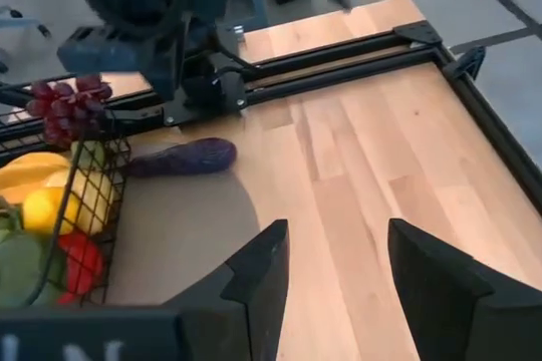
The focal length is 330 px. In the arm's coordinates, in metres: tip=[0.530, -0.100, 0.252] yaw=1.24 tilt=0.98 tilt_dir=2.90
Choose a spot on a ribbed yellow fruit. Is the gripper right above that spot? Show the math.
Ribbed yellow fruit: at (42, 202)
Where the gripper would land: (352, 348)
Offset right in the picture ≈ -0.279 m
Offset up in the picture ≈ 0.106 m
Picture right, in the arm's axes = (cos(yaw), sin(yaw)) = (cos(1.24), sin(1.24)) = (0.325, 0.946)
Picture up, in the arm's axes = (-sin(yaw), cos(yaw)) = (-0.946, 0.325)
Move = offset right × picture right + offset up × picture up = -0.279 × (0.325, 0.946) + 0.106 × (-0.946, 0.325) = (-0.191, -0.229) m
Goal = tip + move = (0.530, -0.100) + (-0.191, -0.229) = (0.339, -0.329) m
Length of the move = √((-0.191)² + (-0.229)²) = 0.298 m
Lined up (within 0.02 m)? 0.298 ≥ 0.02, so no
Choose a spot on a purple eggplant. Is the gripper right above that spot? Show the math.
Purple eggplant: at (201, 156)
Where the gripper would land: (352, 348)
Offset right in the picture ≈ -0.180 m
Offset up in the picture ≈ 0.220 m
Picture right, in the arm's axes = (cos(yaw), sin(yaw)) = (cos(1.24), sin(1.24)) = (0.325, 0.946)
Picture up, in the arm's axes = (-sin(yaw), cos(yaw)) = (-0.946, 0.325)
Move = offset right × picture right + offset up × picture up = -0.180 × (0.325, 0.946) + 0.220 × (-0.946, 0.325) = (-0.267, -0.099) m
Goal = tip + move = (0.530, -0.100) + (-0.267, -0.099) = (0.263, -0.199) m
Length of the move = √((-0.267)² + (-0.099)²) = 0.285 m
Lined up (within 0.02 m)? 0.285 ≥ 0.02, so no
